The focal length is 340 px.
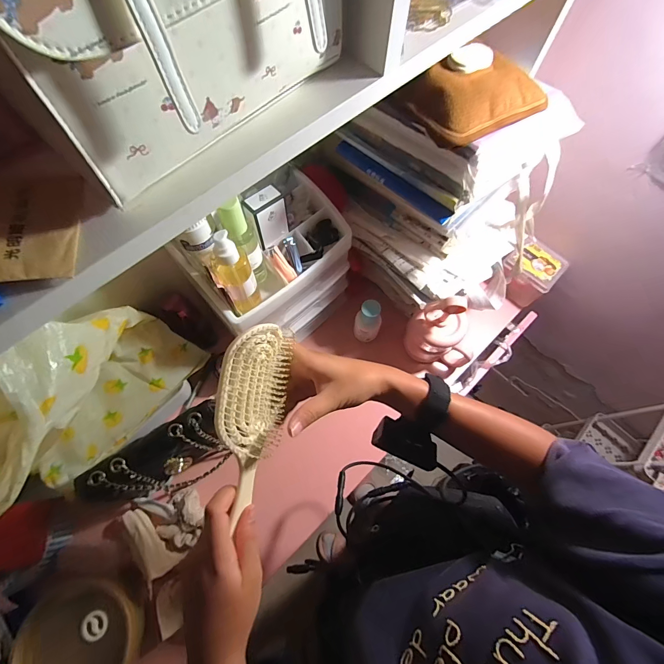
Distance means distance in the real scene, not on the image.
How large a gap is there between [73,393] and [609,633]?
428 mm

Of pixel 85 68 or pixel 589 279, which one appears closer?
pixel 85 68

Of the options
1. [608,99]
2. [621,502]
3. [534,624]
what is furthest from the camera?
[608,99]

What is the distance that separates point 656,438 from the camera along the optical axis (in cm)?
65.2

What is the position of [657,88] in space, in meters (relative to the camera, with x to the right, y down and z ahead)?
(0.408, -0.305, 0.427)

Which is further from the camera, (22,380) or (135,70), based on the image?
(22,380)

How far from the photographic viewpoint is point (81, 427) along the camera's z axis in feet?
1.694

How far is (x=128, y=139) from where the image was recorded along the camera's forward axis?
0.598 feet

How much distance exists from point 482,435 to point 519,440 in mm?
35

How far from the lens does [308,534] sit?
22.17 inches

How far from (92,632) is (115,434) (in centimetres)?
26.0

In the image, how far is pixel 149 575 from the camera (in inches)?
18.95

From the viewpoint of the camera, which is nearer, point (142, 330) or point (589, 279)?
point (142, 330)

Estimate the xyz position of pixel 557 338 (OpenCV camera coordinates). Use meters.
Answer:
(0.559, 0.017, 0.844)

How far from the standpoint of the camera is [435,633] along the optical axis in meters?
0.265

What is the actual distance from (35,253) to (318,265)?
1.179ft

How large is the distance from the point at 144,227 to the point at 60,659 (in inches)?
24.89

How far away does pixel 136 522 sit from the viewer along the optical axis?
0.548 metres

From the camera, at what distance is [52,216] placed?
208 mm

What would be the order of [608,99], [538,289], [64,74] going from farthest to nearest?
[538,289]
[608,99]
[64,74]

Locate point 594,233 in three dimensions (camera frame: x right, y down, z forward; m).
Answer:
(0.482, -0.181, 0.627)

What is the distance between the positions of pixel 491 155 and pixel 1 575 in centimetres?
91.8

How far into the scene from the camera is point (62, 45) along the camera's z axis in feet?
0.437
